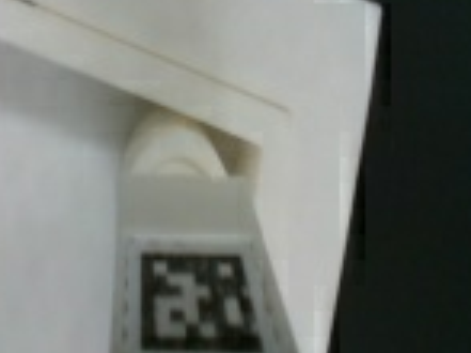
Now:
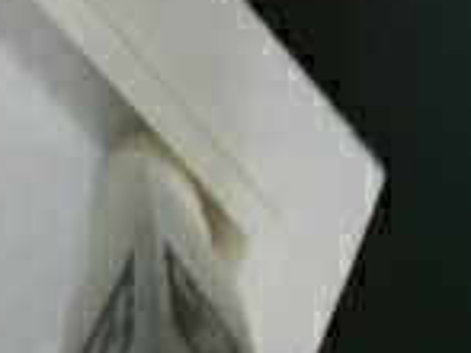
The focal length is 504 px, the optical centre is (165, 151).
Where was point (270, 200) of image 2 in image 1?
[274, 100]
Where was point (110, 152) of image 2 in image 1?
[125, 148]
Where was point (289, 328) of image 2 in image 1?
[317, 210]
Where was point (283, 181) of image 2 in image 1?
[283, 75]
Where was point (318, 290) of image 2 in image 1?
[338, 157]
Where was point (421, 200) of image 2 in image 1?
[432, 16]
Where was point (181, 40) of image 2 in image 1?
[161, 4]
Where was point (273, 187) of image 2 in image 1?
[275, 87]
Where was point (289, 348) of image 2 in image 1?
[321, 228]
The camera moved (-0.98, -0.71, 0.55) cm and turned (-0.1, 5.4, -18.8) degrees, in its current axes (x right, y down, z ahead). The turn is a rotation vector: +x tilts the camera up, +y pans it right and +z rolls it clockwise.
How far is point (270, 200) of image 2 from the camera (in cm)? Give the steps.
In image 1: (274, 100)
Lens distortion: small, but non-square pixels can throw off triangulation
Depth: about 12.9 cm
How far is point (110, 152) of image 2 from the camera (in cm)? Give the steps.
In image 1: (125, 148)
Lens distortion: small
Corrected for the turn = (125, 148) rotated by (0.1, -5.4, 18.8) degrees = (81, 126)
Parallax in x = 81 - 110 = -29 px
Pixels from centre = 81 - 165 = -84 px
Depth = (focal length * move right - pixels from centre * move ahead) / parallax = (504 * (-0.98) - (-84) * 0.55) / (-29) = (-493.92 - (-46.2)) / (-29) = -447.72 / (-29) = 15.4 cm
